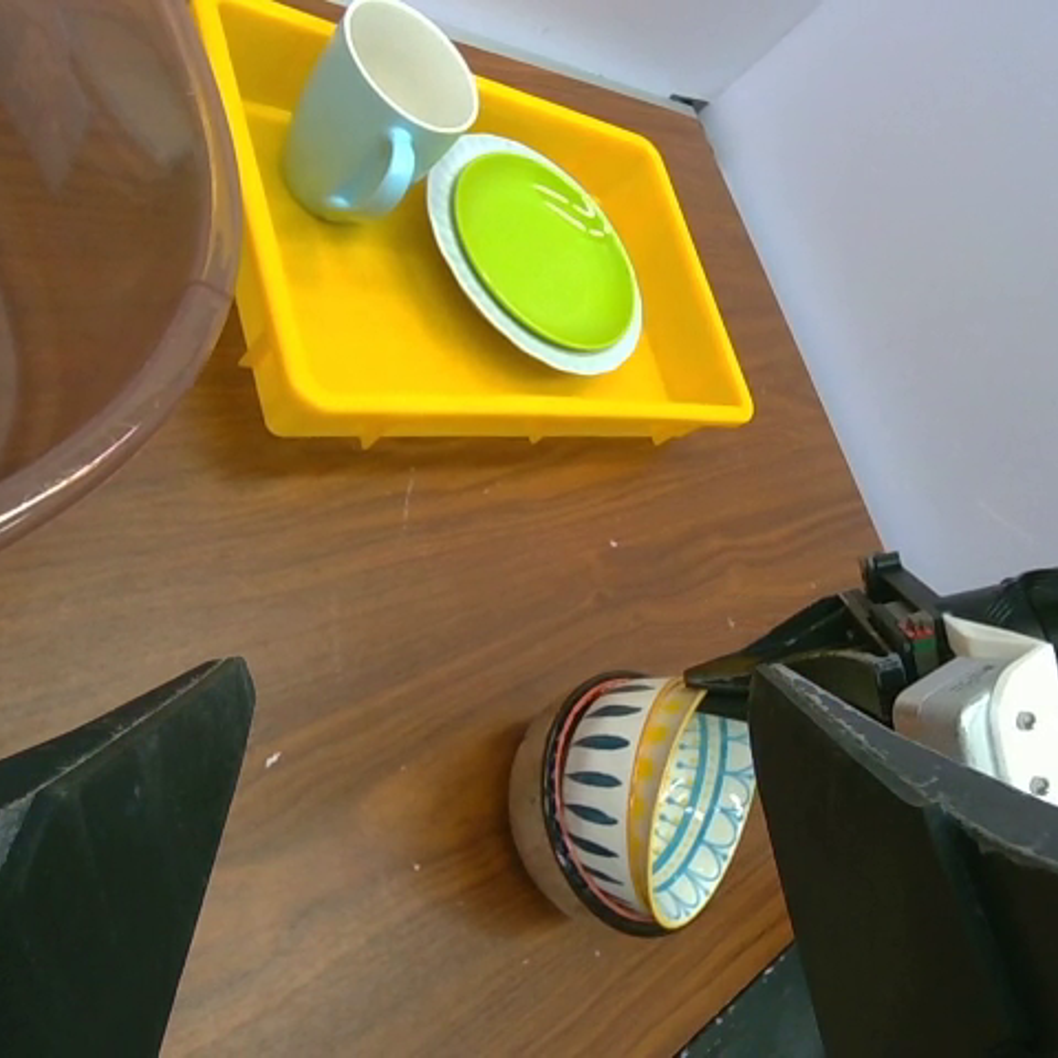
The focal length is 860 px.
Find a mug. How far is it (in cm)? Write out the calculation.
Location: (389, 98)
Endpoints: (309, 81), (442, 155)
Size in pixels = sqrt((442 - 309)**2 + (155 - 81)**2) = 152 px
Physical size ~ 7.8 cm
Distance from the camera = focal length * physical size / size in pixels = 860 * 7.8 / 152 = 44.1 cm
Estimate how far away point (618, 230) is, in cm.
69.4
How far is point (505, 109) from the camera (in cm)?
57.5
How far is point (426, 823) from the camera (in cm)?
42.3
